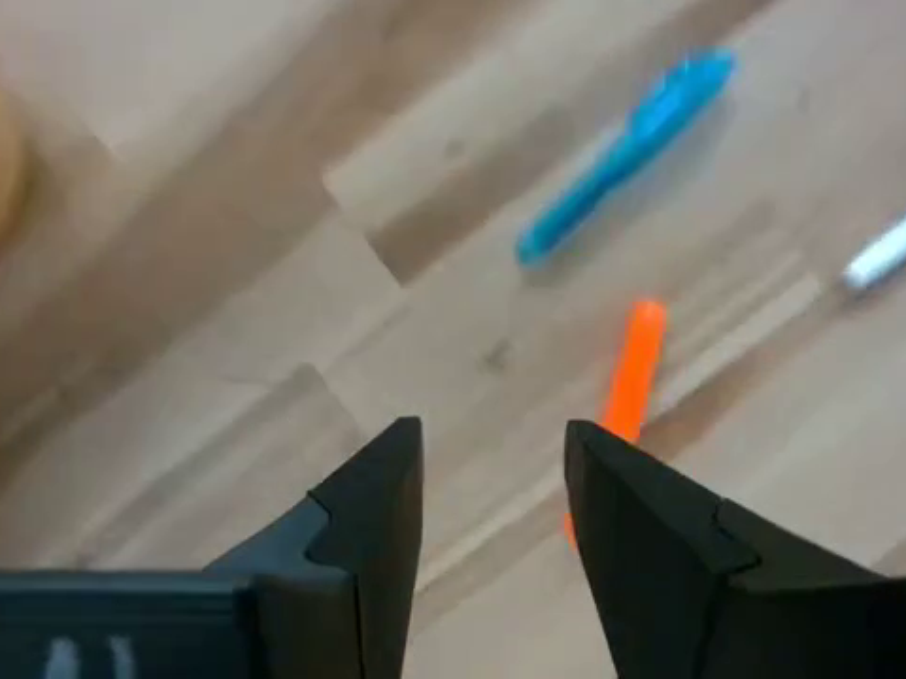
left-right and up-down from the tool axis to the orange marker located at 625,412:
right 2.0 inches, down 1.5 inches
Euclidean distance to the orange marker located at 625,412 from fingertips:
4.3 inches
